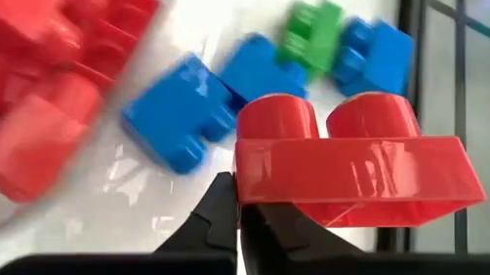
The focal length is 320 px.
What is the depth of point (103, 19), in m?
0.191
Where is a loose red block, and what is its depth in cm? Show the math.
Location: (347, 158)
Edges: (236, 160), (469, 160)
Apparent size = 469 - 236 = 233 px
True size ≈ 6.6 cm
Depth = focal length · true size / apparent size = 320 · 6.6 / 233 = 9.1 cm
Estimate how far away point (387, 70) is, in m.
0.266
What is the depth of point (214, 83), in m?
0.219
